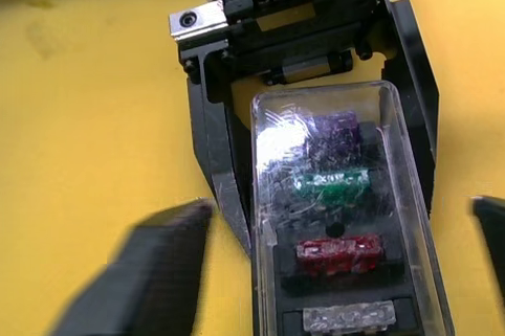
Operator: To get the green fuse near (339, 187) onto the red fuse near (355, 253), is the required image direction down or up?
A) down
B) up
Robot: A
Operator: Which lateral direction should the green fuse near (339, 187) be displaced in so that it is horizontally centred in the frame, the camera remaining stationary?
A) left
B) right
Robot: A
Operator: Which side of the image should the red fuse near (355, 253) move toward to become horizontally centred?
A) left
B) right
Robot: A
